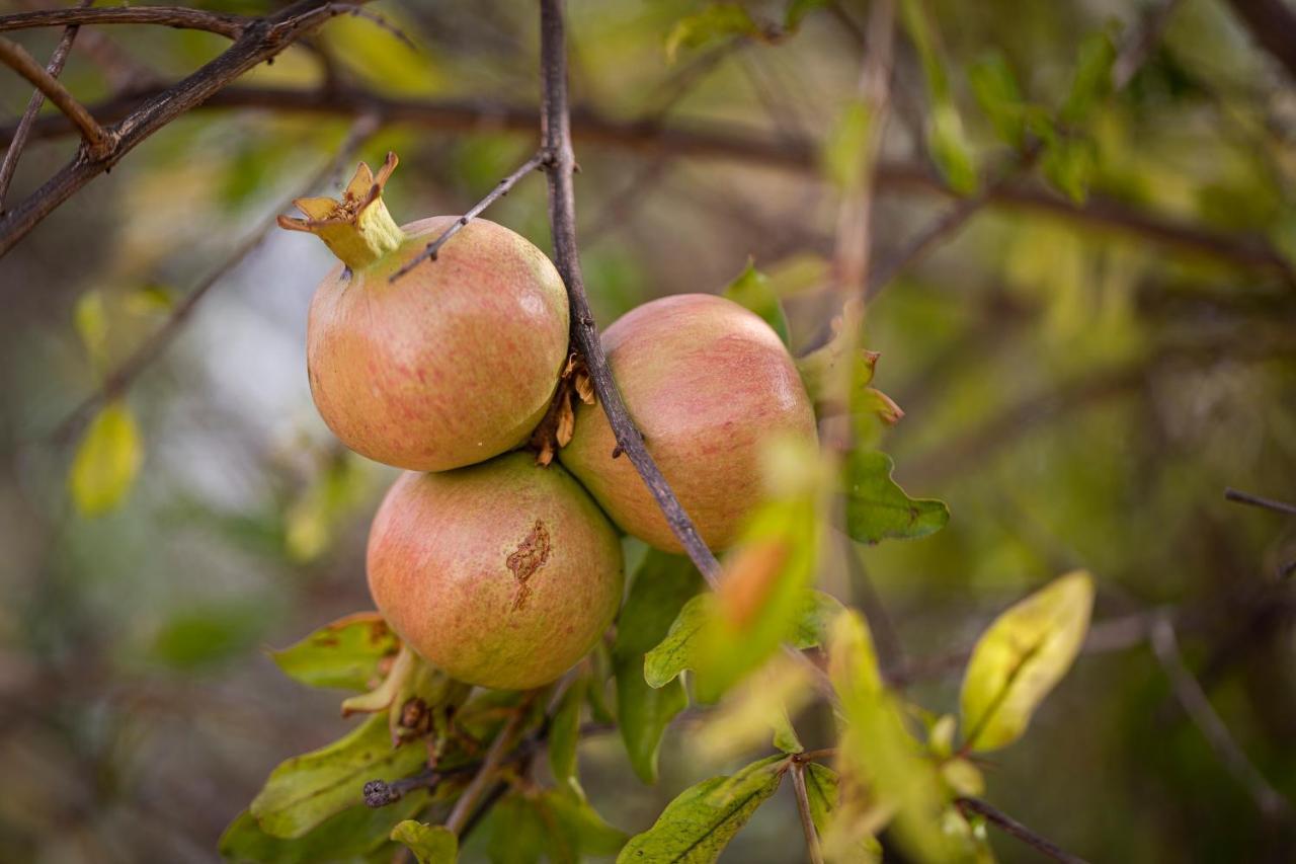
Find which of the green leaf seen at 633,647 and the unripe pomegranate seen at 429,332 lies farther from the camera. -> the green leaf
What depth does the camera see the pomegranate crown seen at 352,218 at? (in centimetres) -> roughly 32.9 centimetres
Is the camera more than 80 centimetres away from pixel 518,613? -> no
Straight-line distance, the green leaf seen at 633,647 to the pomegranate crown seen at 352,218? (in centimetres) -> roughly 14.1 centimetres
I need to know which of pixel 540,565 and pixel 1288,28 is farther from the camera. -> pixel 1288,28
